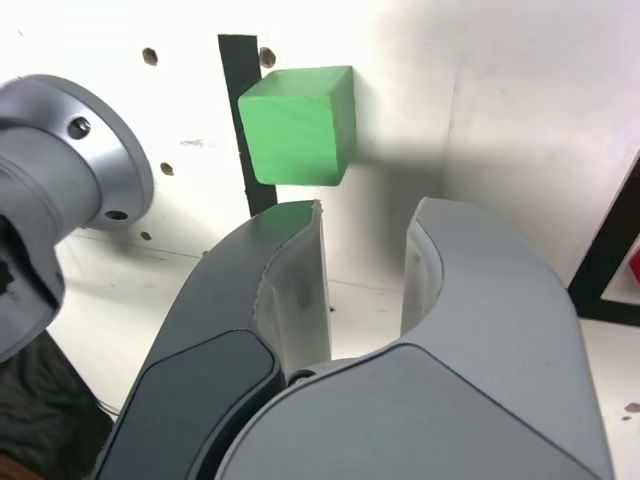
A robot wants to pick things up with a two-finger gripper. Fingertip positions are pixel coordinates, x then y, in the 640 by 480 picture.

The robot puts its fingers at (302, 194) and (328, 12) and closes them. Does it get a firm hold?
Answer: Yes

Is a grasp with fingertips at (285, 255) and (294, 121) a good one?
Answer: No

